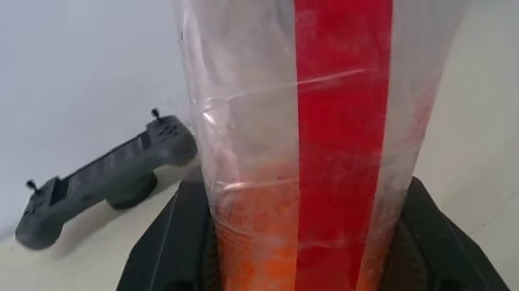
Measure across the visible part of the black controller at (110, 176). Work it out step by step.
Real size ≈ 20.1 cm
Opposite edges: (16, 230), (189, 132)
Apparent size = √((189 − 16)² + (230 − 132)²) = 199 px
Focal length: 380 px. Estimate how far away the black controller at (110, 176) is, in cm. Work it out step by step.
Distance from the camera = focal length × real size / apparent size = 380 × 20.1 / 199 = 38.4 cm
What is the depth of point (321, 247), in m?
0.064
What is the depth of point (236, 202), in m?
0.062
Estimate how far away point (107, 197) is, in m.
0.398
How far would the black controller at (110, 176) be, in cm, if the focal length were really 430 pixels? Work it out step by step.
Distance from the camera = focal length × real size / apparent size = 430 × 20.1 / 199 = 43.4 cm
